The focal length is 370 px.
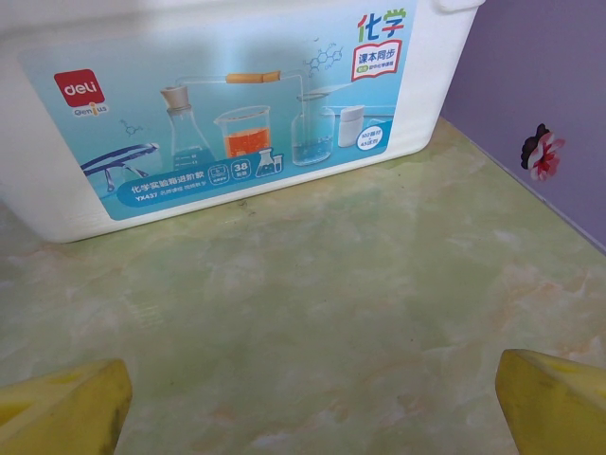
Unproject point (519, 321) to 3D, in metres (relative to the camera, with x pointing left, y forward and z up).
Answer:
(-0.107, 0.184, -0.047)

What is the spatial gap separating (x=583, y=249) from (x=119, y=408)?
0.246 m

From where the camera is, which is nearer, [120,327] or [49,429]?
[49,429]

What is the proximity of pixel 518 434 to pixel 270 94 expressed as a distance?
17.4 centimetres

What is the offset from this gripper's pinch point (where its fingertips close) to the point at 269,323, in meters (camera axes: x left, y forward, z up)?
(0.020, 0.093, -0.012)

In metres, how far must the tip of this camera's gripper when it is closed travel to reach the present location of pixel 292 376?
0.081

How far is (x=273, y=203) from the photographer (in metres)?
0.248

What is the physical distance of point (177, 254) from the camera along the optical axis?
219 millimetres

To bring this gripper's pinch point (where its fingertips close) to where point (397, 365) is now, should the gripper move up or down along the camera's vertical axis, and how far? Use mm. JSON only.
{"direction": "down", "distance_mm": 27}

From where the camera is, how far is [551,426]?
0.074 meters

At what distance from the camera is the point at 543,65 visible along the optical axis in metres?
0.287

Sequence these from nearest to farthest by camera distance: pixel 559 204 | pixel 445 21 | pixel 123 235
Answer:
pixel 445 21 < pixel 123 235 < pixel 559 204

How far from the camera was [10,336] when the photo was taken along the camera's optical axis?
184 millimetres

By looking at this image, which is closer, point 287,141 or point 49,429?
point 49,429

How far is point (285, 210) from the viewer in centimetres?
24.2

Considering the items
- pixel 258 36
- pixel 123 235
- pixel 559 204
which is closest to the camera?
pixel 258 36

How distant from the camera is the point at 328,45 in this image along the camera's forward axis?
0.185m

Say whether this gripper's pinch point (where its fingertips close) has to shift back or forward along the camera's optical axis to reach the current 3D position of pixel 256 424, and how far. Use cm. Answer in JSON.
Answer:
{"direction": "forward", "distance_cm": 6.1}

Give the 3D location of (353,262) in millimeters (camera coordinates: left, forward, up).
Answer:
(-28, 212, -19)

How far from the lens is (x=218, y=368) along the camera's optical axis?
0.559 ft

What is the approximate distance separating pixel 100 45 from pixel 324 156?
0.445 ft

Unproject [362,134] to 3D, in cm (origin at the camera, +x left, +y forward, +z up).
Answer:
(-3.7, 23.8, 6.1)

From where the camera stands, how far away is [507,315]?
0.186 meters

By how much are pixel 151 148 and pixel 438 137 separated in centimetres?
21.8

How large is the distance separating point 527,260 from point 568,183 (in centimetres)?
13.0

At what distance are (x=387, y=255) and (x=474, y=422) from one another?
93 millimetres
